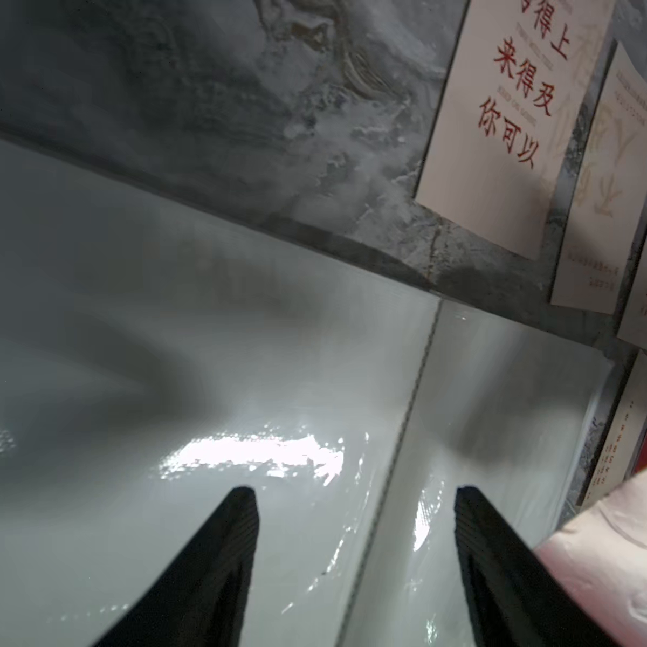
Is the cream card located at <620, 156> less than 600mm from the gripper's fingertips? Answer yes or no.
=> yes
